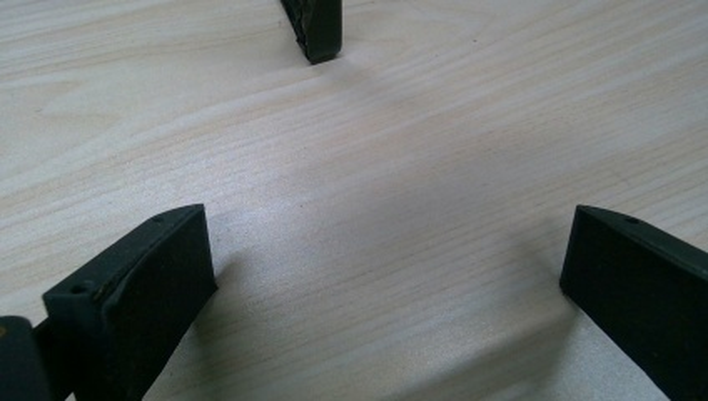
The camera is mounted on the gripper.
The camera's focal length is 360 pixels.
### From the camera, how far is the spot at pixel 458,231? No need to be exact. Say it as you would aloud.
Four inches.

### I want to know how far the spot at pixel 439,116 is from the camera. No need to be exact. Say it as you would aloud.
Five inches.

### From where this photo was taken, how far away is the spot at pixel 408,161? No need to be exact. Say it as you would aloud.
Five inches.

### How far from the camera would you say the spot at pixel 104,60 is? No need to be exact. Say it as you would aloud.
Five inches.

### Would you say the spot at pixel 660,268 sits under 1.3 inches away from the camera? Yes or no?
No.

### how far away is the spot at pixel 408,161 from the spot at pixel 660,268
No need to be exact. Say it as you would aloud.
Three inches.

